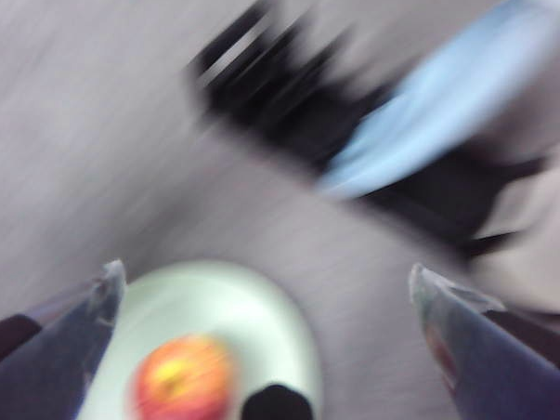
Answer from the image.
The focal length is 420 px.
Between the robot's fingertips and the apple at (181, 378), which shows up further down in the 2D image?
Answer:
The apple at (181, 378).
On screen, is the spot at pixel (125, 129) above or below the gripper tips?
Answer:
Above.
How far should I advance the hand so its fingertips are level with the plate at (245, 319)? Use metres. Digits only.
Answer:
0.177
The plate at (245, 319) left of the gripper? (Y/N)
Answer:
Y.
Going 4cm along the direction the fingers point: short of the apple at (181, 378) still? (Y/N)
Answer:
Y.
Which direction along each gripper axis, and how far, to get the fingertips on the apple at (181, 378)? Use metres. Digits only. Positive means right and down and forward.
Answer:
-0.057, 0.135, 0.095
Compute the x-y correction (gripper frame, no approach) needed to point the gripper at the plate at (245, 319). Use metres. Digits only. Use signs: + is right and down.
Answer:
-0.020, 0.153
